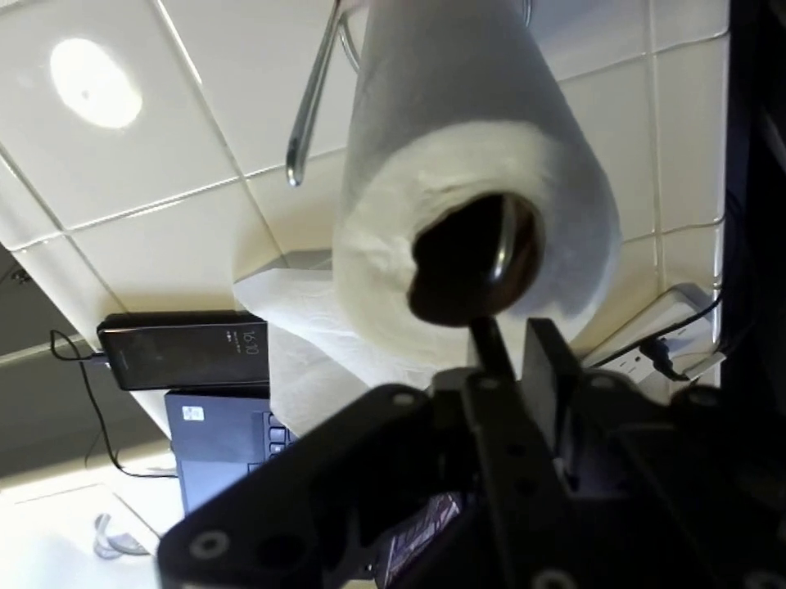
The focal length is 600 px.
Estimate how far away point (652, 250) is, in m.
0.51
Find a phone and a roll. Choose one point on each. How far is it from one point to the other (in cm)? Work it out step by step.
Phone: at (188, 348), depth ≈ 54.2 cm
Roll: at (468, 150), depth ≈ 15.1 cm
Offset across the image ≈ 22.6 cm
Depth offset = 54.2 - 15.1 = 39.1 cm
Straight-line distance = √(offset across the image² + depth offset²) = √(22.6² + 39.1²) = 45.2 cm
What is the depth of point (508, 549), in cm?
7.4
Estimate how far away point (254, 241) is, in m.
0.49
